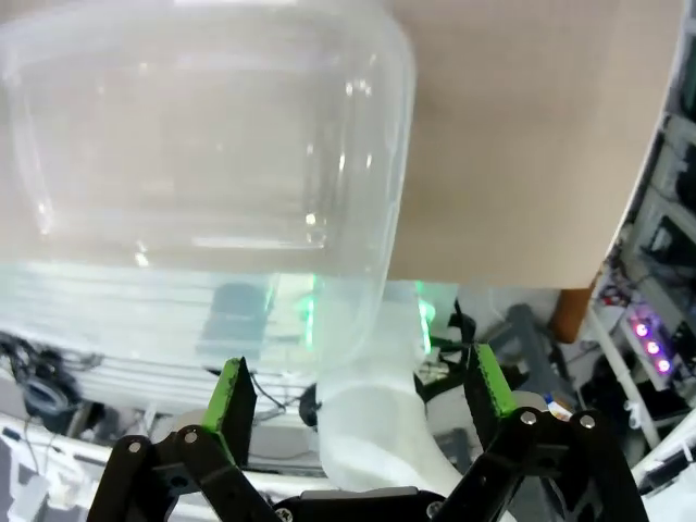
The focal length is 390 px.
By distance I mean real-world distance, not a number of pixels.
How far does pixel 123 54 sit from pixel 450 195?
0.253 m

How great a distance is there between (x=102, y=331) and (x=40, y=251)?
311mm

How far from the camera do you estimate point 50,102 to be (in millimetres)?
219

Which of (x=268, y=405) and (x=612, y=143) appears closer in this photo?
(x=612, y=143)

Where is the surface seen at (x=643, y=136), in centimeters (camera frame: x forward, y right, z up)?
(24.0, 23.5, 10.6)

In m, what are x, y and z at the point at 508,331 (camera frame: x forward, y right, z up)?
(1.575, 0.680, -0.265)

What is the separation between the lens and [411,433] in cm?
32.0

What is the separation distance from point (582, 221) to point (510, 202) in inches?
2.91

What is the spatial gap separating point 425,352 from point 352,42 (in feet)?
1.113

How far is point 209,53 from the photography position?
214mm

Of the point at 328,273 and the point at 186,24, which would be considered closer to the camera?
the point at 186,24

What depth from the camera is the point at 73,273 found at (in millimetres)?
491

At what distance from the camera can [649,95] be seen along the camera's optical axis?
219mm

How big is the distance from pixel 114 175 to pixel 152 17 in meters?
0.124

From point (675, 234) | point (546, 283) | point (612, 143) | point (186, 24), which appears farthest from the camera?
point (675, 234)

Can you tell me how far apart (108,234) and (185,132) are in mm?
123

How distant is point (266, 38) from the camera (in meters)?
0.211

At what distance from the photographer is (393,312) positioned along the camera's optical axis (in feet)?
1.429

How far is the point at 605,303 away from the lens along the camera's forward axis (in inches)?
59.97

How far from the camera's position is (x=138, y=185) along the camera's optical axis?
268mm

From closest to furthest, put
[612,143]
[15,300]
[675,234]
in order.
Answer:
[612,143], [15,300], [675,234]

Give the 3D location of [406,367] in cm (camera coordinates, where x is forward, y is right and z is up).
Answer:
(38.3, 5.7, -9.8)

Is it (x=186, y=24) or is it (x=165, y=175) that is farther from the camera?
(x=165, y=175)
